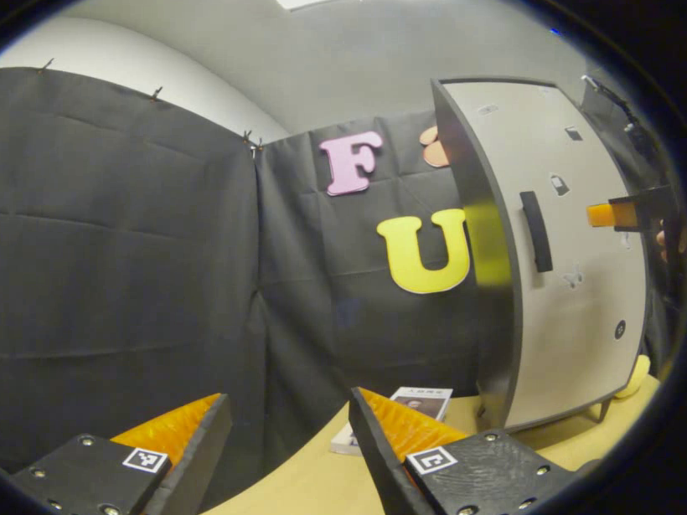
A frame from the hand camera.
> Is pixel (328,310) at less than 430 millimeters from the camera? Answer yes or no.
No.
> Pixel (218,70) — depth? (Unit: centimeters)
Estimated at 156.2 centimeters.
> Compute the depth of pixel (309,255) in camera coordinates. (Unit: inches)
The camera is 43.1 inches from pixel (309,255).
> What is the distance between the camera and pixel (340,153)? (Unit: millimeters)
Around 1167 millimeters.
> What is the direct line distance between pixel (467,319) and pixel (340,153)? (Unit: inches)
I get 37.7 inches.
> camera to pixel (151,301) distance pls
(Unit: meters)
Depth: 0.612 meters.
